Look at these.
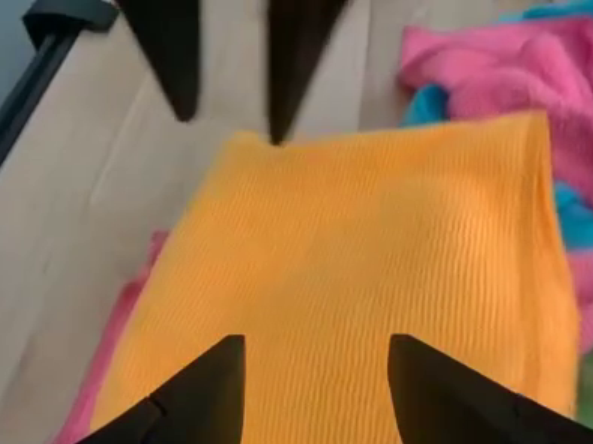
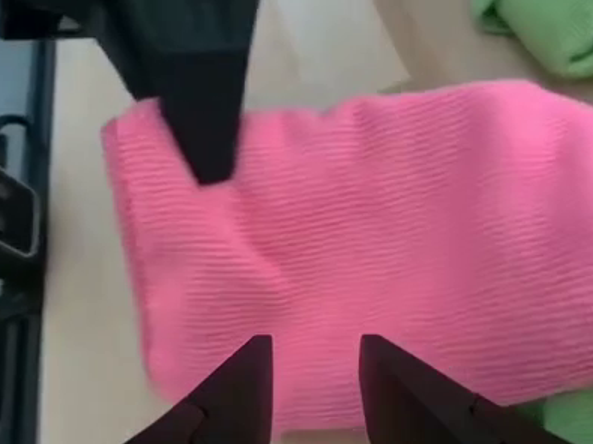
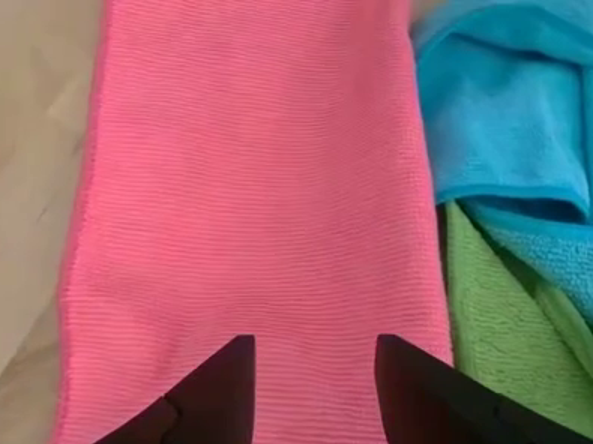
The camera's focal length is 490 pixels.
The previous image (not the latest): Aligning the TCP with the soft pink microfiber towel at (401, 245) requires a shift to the right.
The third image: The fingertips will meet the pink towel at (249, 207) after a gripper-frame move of 2.2 centimetres left, 1.0 centimetres up and 10.0 centimetres forward.
